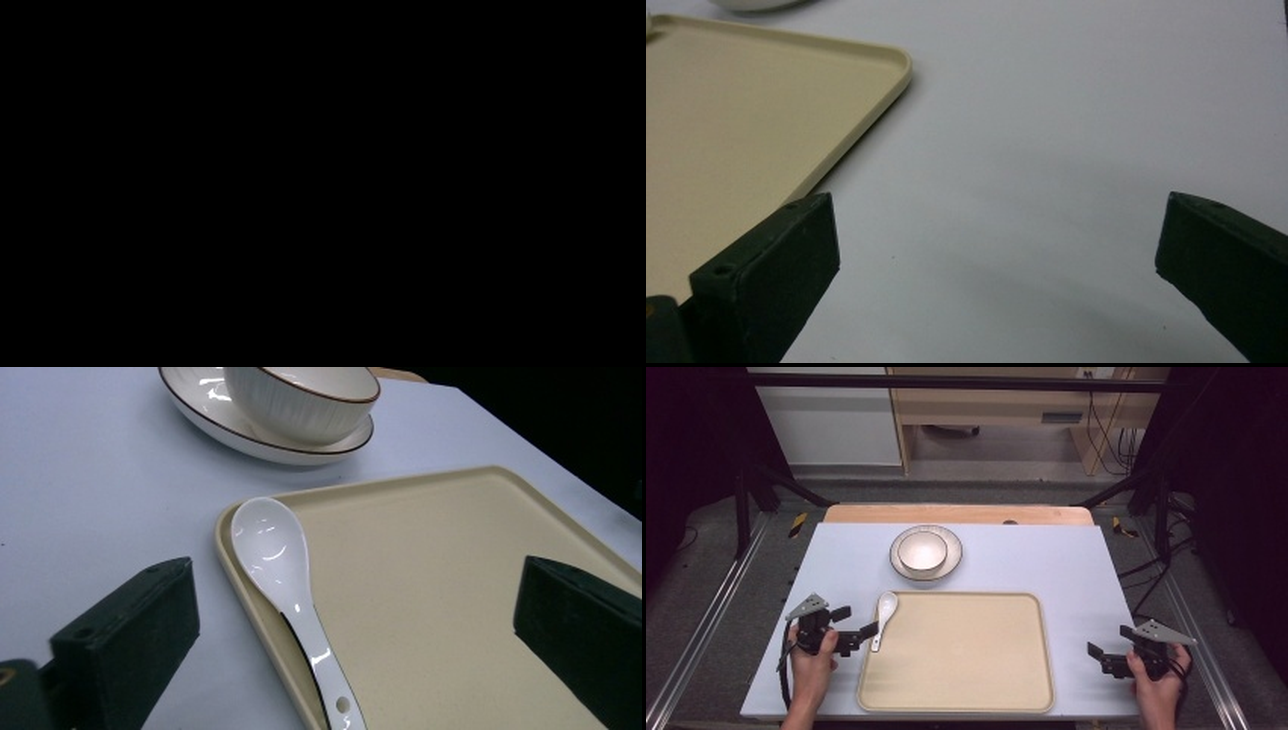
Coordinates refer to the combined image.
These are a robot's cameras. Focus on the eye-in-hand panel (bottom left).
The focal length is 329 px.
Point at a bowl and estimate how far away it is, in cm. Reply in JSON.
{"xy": [303, 396], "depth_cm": 19.6}
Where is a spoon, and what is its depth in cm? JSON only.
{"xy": [284, 571], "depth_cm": 17.3}
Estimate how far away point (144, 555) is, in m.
0.165
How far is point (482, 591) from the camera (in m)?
0.235
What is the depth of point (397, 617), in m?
0.192
